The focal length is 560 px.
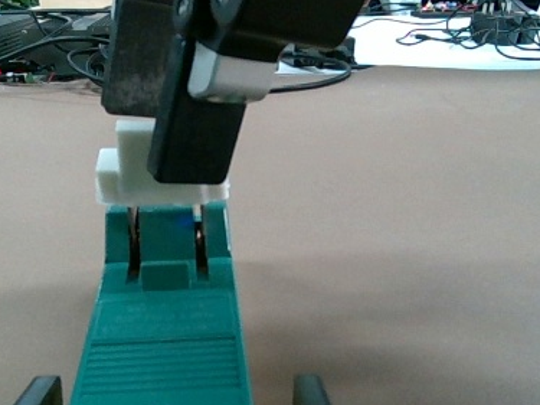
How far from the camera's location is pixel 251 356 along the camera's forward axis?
0.624 ft

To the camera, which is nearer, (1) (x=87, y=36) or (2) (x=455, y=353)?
(2) (x=455, y=353)

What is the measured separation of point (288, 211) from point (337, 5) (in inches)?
6.92

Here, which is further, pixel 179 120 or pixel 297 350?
pixel 297 350

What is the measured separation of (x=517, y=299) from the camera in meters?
0.225

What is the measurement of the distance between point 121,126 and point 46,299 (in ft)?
0.293

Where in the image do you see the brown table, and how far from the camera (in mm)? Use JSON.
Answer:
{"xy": [510, 291], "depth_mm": 229}

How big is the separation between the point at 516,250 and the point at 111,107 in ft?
0.618

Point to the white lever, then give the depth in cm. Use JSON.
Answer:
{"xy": [123, 172], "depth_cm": 17.6}

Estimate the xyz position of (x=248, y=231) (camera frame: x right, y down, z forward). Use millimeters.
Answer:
(-11, 14, 278)

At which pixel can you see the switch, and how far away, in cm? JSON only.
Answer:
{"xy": [162, 392], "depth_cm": 13.2}

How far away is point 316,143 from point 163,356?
0.282 metres

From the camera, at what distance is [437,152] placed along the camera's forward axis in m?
0.389

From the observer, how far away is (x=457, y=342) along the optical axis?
0.199 meters

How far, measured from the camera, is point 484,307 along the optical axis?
219 mm

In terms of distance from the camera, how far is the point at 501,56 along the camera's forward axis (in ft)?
2.480

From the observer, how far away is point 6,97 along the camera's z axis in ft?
1.816

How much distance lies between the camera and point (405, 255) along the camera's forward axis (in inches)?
10.08

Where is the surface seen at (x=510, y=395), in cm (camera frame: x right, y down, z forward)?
(7.3, 5.9, 17.6)

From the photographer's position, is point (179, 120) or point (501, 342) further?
point (501, 342)
